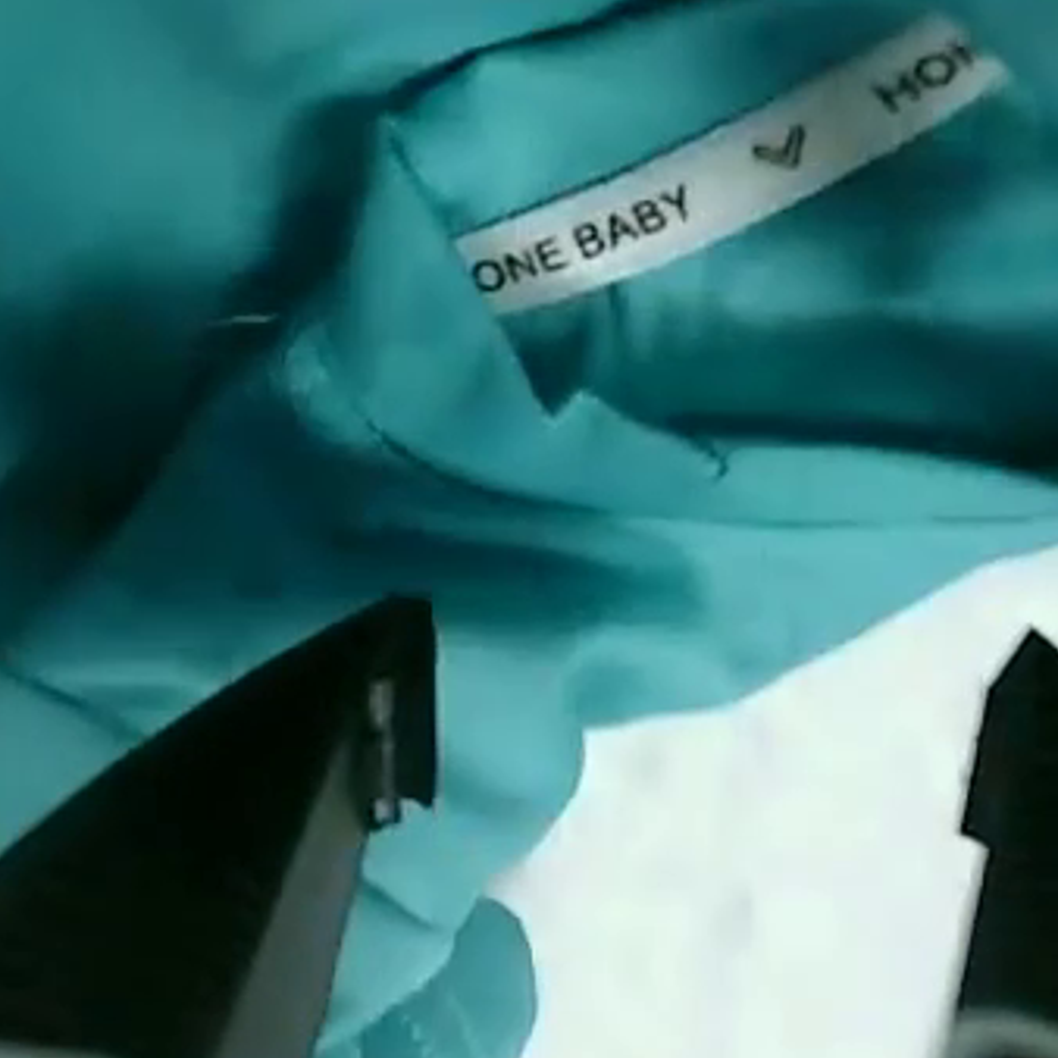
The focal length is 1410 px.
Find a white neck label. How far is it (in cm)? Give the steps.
Pixel: (765, 164)
Edge pixels: (717, 128), (760, 221)
Apparent size = √((760 − 717)² + (221 − 128)²) = 102 px
Real size ≈ 1.1 cm
Distance = focal length × real size / apparent size = 1410 × 1.1 / 102 = 15.2 cm
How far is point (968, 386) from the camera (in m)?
0.15
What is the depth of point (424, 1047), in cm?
18.8
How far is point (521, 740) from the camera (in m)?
0.16
